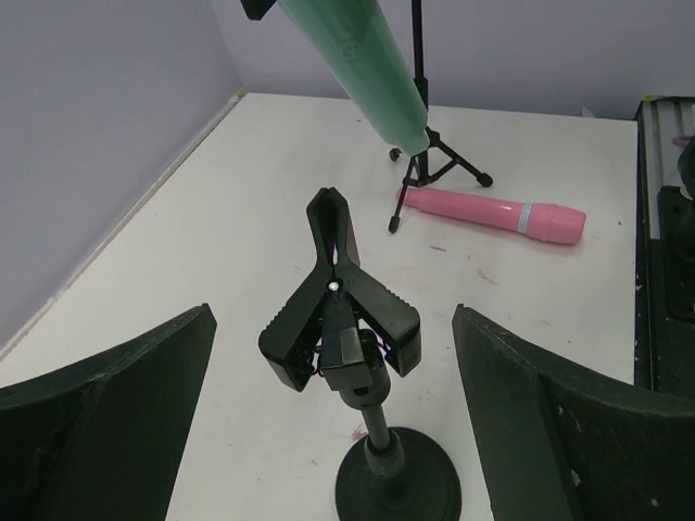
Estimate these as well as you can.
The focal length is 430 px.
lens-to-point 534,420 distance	8.6 cm
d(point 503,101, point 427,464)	62.1 cm
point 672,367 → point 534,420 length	42.4 cm
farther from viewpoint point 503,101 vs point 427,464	point 503,101
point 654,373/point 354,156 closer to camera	point 654,373
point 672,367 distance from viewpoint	40.4 cm
